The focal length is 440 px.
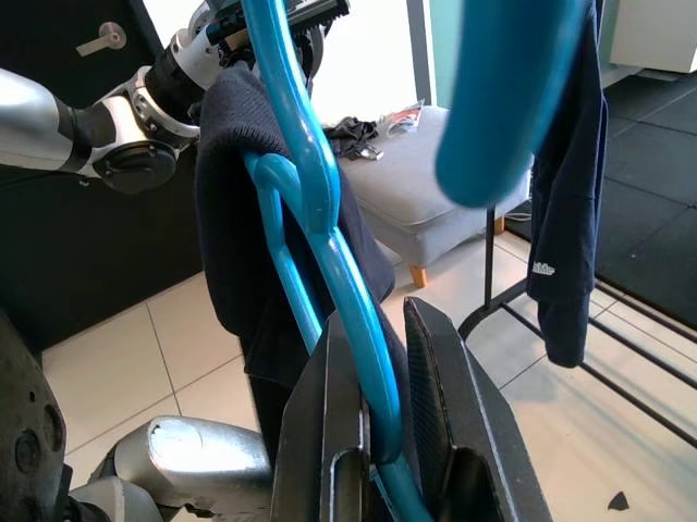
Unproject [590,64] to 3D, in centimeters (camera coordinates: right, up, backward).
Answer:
(30.3, 23.7, -54.9)

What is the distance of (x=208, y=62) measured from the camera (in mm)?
313

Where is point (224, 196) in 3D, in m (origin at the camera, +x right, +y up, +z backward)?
(-0.033, 0.016, -0.120)

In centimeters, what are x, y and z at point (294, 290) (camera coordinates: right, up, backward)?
(-1.4, -1.0, -11.5)

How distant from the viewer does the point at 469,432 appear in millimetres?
66

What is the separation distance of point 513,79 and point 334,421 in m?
0.078

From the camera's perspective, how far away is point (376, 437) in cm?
7.2

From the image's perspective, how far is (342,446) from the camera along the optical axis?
0.064m

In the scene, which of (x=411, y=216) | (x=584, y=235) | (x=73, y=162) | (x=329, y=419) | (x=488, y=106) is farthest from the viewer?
(x=411, y=216)

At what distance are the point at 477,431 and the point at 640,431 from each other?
1.074 meters

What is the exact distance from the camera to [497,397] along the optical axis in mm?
74

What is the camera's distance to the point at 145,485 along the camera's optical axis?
36.4cm

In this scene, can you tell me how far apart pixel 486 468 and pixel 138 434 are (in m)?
0.408

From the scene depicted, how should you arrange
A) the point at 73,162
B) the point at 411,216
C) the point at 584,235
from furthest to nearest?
the point at 411,216, the point at 584,235, the point at 73,162

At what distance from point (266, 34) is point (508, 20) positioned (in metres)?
0.046

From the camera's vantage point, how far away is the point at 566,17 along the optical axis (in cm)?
7.8

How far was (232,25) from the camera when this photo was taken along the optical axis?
9.71 inches

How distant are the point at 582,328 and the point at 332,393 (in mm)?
799

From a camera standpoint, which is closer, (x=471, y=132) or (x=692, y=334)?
(x=471, y=132)

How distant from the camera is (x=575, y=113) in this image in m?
0.584

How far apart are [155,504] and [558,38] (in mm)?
426

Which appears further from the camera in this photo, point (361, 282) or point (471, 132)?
point (471, 132)

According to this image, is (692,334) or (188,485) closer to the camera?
(188,485)
